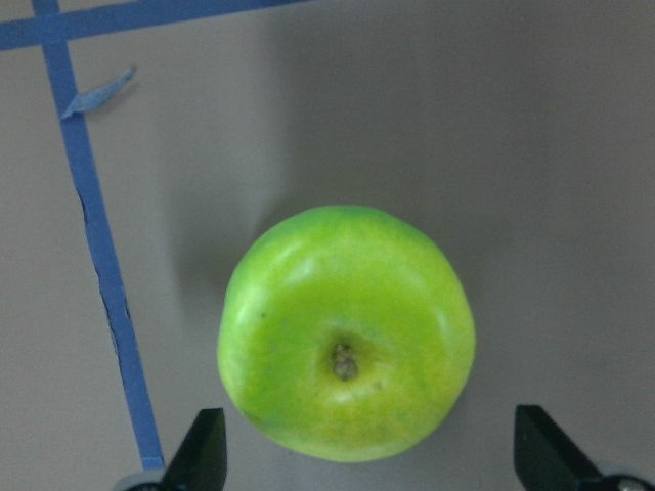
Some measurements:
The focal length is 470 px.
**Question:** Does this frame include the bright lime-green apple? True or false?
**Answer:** true

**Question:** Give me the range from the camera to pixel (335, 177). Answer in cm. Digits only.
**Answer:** 17.4

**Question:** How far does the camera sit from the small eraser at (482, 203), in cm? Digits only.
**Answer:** not in view

